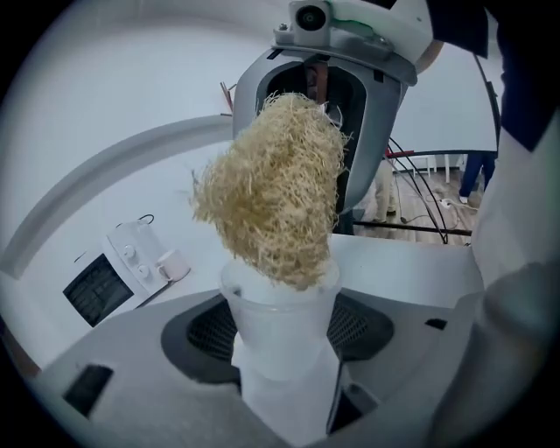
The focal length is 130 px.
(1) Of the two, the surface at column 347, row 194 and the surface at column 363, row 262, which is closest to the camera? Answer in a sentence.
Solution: Comparing the surface at column 347, row 194 with the surface at column 363, row 262, the nearer to the camera is the surface at column 347, row 194.
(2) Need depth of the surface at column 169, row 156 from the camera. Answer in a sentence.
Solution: The surface at column 169, row 156 lies at roughly 64.2 cm from the camera.
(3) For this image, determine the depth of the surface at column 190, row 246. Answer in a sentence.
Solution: By my estimate, the surface at column 190, row 246 is 75.6 cm from the camera.
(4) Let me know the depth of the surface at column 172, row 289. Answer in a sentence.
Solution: Looking through the camera, the surface at column 172, row 289 is about 32.8 cm away.
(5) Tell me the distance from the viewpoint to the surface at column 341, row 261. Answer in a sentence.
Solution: The surface at column 341, row 261 sits 21.8 cm from the camera.
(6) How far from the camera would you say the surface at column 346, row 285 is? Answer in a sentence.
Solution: The camera is separated from the surface at column 346, row 285 by 17.3 cm.
